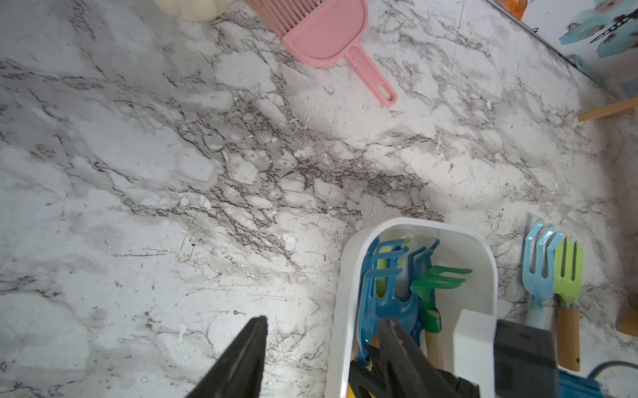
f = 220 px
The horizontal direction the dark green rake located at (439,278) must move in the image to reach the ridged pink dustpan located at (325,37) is left.
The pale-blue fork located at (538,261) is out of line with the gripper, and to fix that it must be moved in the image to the left.
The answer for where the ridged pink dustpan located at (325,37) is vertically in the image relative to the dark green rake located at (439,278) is up.
